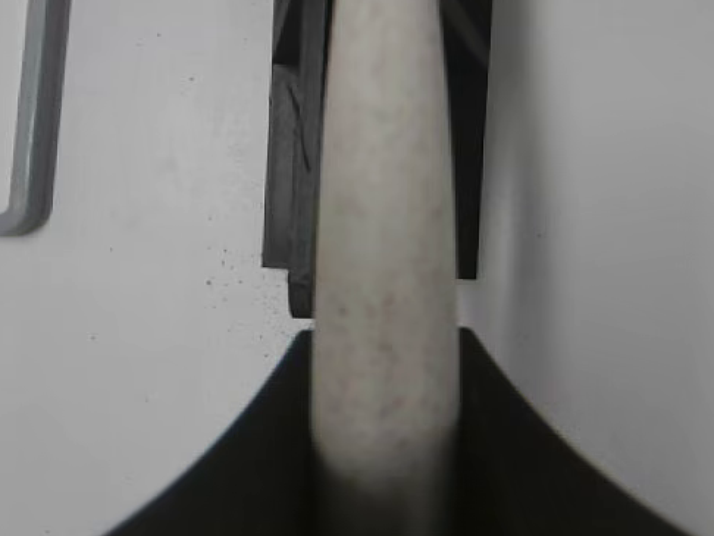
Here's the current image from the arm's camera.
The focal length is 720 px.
| camera depth of point (617, 386) (cm) | 26.3 |
| camera depth of point (705, 360) (cm) | 26.0 |
| camera depth of point (519, 55) (cm) | 25.6 |
| camera depth of point (19, 74) (cm) | 26.3 |
